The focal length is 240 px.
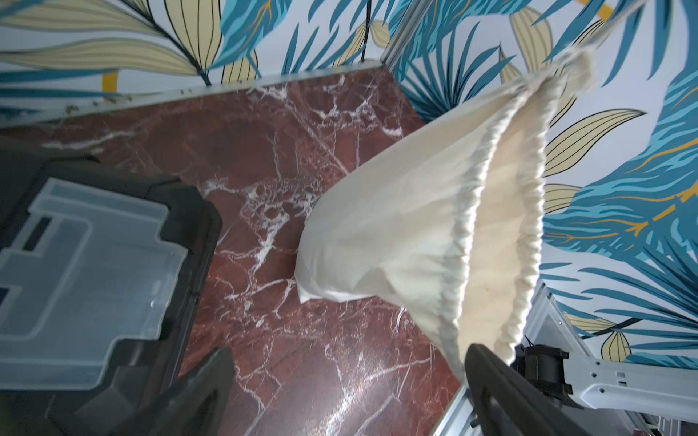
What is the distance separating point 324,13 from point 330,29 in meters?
0.044

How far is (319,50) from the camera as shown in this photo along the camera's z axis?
1.952 ft

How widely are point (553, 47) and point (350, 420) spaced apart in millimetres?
757

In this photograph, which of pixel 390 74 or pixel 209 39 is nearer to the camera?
pixel 209 39

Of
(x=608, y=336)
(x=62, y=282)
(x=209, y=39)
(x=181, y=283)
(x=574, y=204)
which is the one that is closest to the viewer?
(x=62, y=282)

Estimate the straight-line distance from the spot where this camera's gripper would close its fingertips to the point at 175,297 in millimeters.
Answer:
195

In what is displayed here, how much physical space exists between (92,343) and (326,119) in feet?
1.687

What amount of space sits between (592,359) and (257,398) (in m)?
0.502

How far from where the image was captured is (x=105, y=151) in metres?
0.370

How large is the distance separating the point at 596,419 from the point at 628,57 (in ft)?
2.466

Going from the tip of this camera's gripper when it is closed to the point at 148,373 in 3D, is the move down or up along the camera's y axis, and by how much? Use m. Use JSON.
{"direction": "down", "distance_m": 0.061}

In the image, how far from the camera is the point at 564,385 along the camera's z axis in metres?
0.378

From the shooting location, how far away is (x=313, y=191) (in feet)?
1.615

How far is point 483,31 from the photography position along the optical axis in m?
0.575

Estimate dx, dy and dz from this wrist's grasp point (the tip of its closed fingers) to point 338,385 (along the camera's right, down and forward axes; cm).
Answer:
(-1.7, 20.2, 29.6)

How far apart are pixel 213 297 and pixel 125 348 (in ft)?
0.633

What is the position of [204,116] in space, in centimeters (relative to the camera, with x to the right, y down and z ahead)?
(-26.7, -17.4, 45.2)

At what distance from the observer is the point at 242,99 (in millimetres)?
496

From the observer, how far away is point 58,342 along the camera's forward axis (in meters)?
0.162

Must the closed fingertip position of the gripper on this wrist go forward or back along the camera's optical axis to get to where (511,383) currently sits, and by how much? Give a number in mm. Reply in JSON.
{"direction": "back", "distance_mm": 24}

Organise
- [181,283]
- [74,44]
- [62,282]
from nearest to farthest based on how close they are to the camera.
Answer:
[62,282]
[181,283]
[74,44]

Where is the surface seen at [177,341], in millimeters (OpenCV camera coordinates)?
(-168, 114, 239)

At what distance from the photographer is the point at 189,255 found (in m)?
0.228

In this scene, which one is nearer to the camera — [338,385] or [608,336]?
[338,385]

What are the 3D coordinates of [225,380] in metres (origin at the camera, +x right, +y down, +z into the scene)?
(-0.046, 0.057, 0.092)

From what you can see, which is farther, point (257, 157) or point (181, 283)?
point (257, 157)

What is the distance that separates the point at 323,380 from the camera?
0.385 m
